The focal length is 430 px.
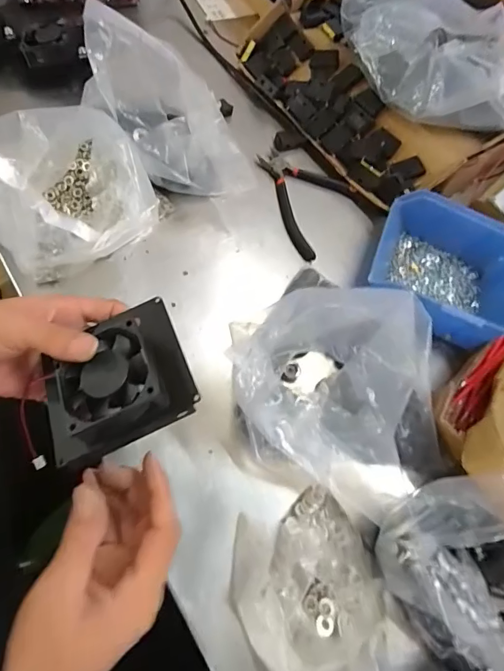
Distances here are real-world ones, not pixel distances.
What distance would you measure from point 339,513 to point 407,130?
0.416 meters

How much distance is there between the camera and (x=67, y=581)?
0.820 feet

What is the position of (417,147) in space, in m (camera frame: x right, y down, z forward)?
(0.192, -0.229, 0.501)

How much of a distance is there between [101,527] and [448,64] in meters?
0.515

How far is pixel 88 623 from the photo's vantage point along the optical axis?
248 millimetres

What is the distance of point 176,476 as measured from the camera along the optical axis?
376 millimetres

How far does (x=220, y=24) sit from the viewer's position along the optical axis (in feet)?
1.896

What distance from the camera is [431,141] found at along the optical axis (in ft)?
1.631

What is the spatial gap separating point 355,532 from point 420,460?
0.084m

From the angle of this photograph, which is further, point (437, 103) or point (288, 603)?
point (437, 103)

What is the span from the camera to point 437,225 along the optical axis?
0.483 m

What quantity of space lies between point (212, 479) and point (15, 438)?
0.242m

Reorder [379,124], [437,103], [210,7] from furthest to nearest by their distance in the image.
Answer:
1. [210,7]
2. [379,124]
3. [437,103]

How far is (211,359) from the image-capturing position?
16.36 inches

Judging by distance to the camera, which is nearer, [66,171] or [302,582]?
[302,582]

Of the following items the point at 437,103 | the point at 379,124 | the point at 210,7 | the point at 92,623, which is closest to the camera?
the point at 92,623

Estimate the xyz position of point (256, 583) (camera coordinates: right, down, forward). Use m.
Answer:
(-0.002, 0.171, 0.353)

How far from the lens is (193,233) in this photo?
1.475ft

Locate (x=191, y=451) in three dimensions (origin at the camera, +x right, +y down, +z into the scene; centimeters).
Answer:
(-5.5, 9.0, 38.4)

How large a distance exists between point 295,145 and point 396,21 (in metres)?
0.166

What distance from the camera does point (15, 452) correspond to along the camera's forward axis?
18.35 inches

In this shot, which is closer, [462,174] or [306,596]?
[306,596]

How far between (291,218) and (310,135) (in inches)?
4.82
